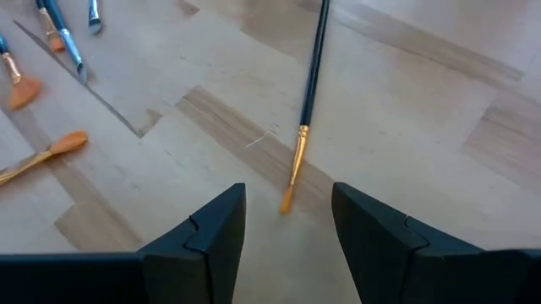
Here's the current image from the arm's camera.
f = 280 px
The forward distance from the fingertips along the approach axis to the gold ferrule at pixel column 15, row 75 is 8.7 cm.
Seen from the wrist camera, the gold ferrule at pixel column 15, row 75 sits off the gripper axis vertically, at 3.8 cm up.
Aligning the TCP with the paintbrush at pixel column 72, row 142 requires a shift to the left.
